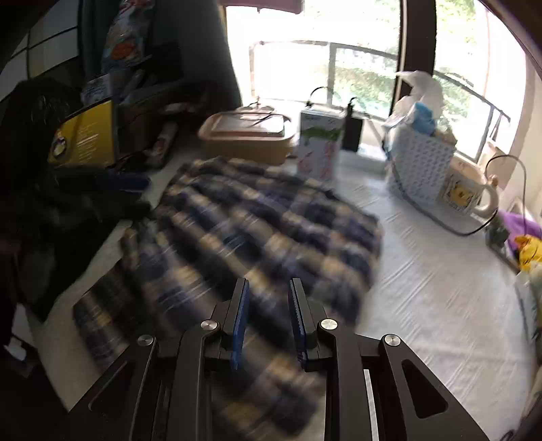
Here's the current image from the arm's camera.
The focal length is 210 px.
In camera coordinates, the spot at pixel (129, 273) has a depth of 19.0 cm.
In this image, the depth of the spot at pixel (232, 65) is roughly 32.8 cm.
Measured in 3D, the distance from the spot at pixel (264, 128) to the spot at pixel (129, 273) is 30.1 cm.
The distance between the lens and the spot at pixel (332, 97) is 150.7 cm.
